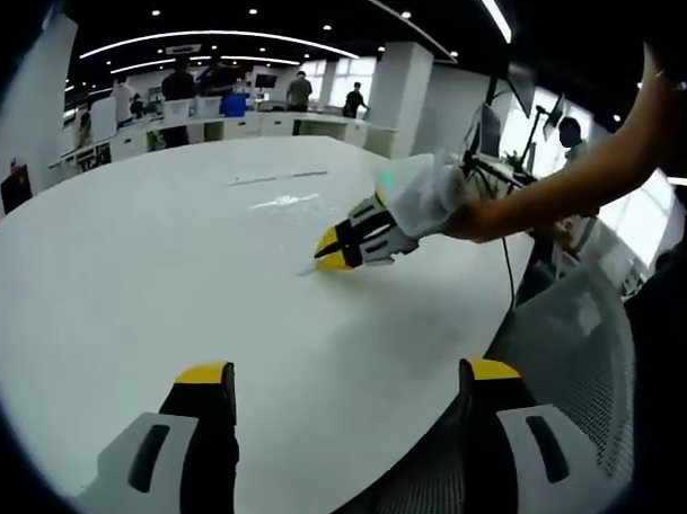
(1) Say the depth of the white worktop at (144,276). No need to be exact.
Solution: 0.24 m
(2) distance camera the point at (307,426)
No need to be exact.
Solution: 0.16 m
(3) How far is the point at (502,330) from the white worktop at (144,276)? No need to be exact.
Solution: 0.51 m
(4) Which is farther out, the point at (185,188) or the point at (428,91)?
Solution: The point at (428,91)
(5) What's the distance to the point at (311,221) from the camera position? No need to be exact.
Solution: 0.42 m
(6) At what distance from the camera does the point at (502,330) appear? No need to be exact.
Solution: 0.29 m
